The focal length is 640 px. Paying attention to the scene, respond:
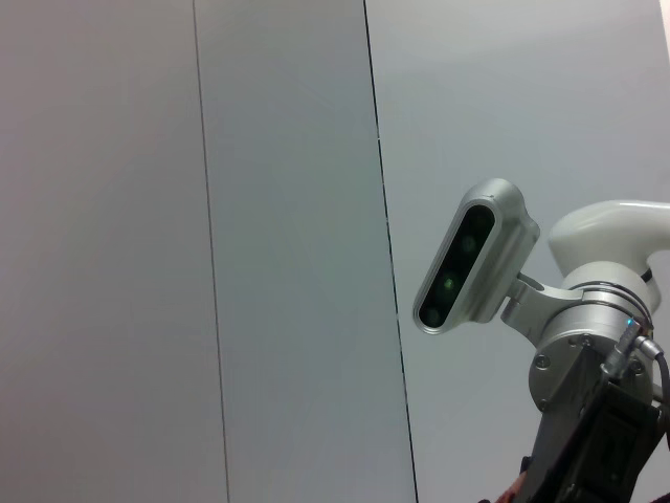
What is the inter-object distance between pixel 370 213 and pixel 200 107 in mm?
337

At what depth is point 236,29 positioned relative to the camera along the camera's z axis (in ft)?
2.32

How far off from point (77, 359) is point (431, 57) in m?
0.64

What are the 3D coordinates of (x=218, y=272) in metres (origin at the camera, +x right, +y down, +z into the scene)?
(-0.109, 0.018, 0.631)

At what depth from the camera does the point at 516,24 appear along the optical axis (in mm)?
849

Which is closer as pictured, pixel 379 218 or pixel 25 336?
pixel 25 336

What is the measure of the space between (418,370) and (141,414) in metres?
0.49

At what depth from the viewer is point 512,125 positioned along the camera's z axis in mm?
860

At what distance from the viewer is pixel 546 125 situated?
841 millimetres

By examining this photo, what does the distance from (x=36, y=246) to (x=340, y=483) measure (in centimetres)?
46.6

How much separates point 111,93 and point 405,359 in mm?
572

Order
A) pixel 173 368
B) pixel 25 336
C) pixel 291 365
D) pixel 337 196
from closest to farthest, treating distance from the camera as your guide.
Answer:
pixel 25 336 → pixel 173 368 → pixel 291 365 → pixel 337 196

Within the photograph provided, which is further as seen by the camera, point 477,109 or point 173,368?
point 477,109

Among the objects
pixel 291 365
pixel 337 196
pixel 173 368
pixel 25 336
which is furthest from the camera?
pixel 337 196

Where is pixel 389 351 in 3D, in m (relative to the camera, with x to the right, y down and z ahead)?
(0.088, 0.139, 0.911)

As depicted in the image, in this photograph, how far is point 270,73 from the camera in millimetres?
750

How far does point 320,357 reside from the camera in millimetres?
762

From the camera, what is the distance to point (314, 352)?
75.3 centimetres

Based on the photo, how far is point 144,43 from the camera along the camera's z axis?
0.59 meters

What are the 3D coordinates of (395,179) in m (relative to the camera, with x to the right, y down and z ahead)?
(0.099, -0.110, 0.936)

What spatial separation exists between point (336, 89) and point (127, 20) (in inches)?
13.74

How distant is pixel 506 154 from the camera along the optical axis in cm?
86.5

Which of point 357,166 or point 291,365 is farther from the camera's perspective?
point 357,166
